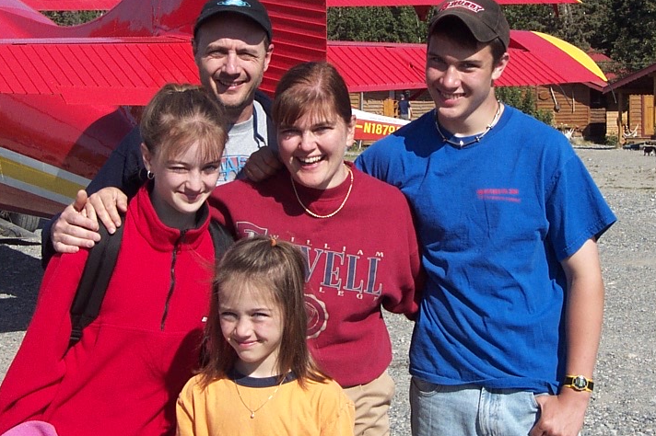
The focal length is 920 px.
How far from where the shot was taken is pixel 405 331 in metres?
7.50

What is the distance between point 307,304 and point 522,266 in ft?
1.94

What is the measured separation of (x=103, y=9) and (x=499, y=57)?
10224mm

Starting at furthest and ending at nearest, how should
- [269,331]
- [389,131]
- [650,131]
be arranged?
[650,131] > [389,131] > [269,331]

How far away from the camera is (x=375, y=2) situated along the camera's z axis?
1038 cm

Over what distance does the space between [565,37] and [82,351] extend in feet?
183

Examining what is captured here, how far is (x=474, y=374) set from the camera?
2452mm

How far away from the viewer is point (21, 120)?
7.25m

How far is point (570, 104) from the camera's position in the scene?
120ft

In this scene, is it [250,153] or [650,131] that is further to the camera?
[650,131]

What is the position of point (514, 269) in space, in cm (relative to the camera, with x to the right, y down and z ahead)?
(50, 14, 245)

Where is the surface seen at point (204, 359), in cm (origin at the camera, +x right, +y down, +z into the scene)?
(-31, 35, 232)

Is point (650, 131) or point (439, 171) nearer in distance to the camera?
point (439, 171)

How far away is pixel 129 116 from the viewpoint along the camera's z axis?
20.6ft

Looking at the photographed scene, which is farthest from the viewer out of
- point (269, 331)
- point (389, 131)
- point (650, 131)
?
point (650, 131)

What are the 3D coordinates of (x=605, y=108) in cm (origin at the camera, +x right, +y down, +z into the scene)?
(1143, -453, 3704)

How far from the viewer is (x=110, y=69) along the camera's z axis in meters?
6.07

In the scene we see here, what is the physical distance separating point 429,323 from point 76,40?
15.6 feet

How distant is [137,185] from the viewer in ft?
8.32

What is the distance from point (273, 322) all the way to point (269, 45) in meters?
1.10

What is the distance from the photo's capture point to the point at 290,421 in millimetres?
2224

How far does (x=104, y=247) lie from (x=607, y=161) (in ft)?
77.2
